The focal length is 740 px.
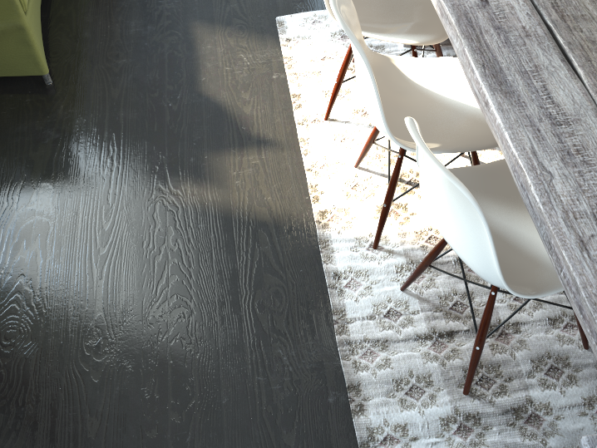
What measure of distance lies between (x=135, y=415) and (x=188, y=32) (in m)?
1.87

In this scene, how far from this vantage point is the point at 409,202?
2540 millimetres

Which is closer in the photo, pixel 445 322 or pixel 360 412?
pixel 360 412

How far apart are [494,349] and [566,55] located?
2.77 feet

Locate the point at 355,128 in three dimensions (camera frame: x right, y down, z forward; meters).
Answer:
(0.22, -0.36, 2.81)

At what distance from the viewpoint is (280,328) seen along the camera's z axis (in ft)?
7.29

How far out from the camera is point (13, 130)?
291cm

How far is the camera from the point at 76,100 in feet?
9.89

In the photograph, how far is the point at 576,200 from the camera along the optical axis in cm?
145

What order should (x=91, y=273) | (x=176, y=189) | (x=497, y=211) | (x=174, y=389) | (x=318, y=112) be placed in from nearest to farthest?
1. (x=497, y=211)
2. (x=174, y=389)
3. (x=91, y=273)
4. (x=176, y=189)
5. (x=318, y=112)

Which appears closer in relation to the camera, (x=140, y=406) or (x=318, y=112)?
(x=140, y=406)

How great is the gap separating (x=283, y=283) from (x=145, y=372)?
51 centimetres

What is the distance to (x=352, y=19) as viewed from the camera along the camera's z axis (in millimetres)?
2094

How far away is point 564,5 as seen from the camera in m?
1.91

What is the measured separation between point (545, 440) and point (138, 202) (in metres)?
1.53

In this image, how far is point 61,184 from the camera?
2682 millimetres

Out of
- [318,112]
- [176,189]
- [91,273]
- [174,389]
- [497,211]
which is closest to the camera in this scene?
[497,211]

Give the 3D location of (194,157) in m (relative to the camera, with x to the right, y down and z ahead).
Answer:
(-0.39, -0.25, 2.75)

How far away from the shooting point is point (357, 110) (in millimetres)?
2872

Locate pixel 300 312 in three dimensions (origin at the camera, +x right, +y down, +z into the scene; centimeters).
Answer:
(1, 27, 226)

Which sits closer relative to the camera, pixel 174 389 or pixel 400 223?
pixel 174 389

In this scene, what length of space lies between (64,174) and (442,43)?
1.65m

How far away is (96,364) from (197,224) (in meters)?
0.60
